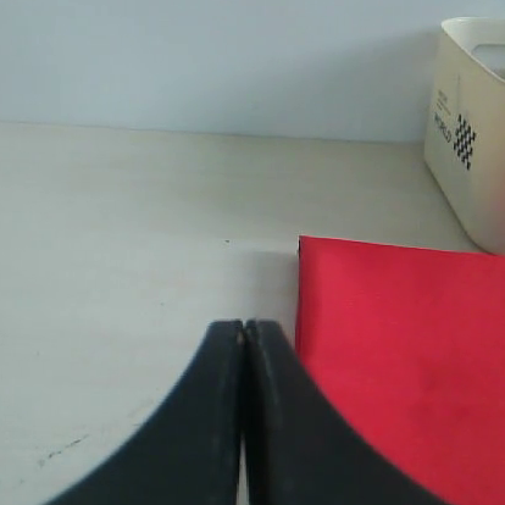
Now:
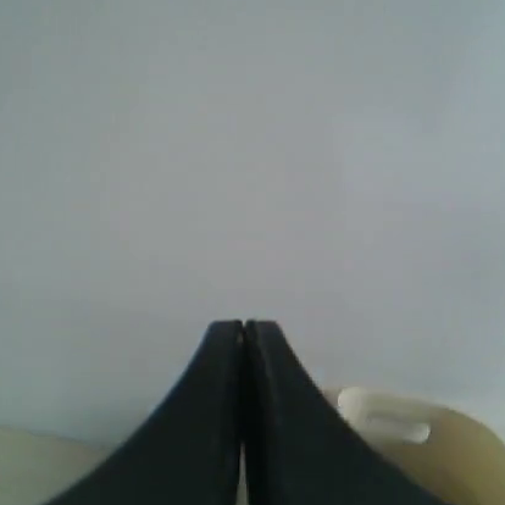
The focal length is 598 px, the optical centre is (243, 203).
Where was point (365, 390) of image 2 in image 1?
[469, 22]
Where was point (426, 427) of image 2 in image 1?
out of view
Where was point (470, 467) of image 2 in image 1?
out of view
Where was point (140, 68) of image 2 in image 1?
out of view
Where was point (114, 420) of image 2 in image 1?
[207, 100]
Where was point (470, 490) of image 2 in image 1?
out of view
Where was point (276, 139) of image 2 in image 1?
out of view
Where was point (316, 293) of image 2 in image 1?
out of view
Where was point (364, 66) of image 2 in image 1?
out of view
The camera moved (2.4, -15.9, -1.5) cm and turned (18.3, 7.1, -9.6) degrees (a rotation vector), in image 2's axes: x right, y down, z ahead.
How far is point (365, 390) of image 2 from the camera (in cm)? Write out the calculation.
Same point in image 1: (469, 22)
Lens distortion: small
With the camera's turn undone = (469, 22) rotated by (-18.3, -7.1, 9.6) degrees = (391, 252)
Disparity in y = 252 - 390 = -138 px
Pixels from centre = 252 - 203 = 49 px
Depth = (focal length × move down - pixels from centre × move ahead) / disparity = (598 × (-15.9) - 49 × (-1.5)) / (-138) = (-9508.2 - (-73.5)) / (-138) = -9434.7 / (-138) = 68.4 cm
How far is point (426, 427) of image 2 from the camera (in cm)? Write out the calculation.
Same point in image 1: out of view, so can't triangulate
Estimated depth ≈ 69.3 cm
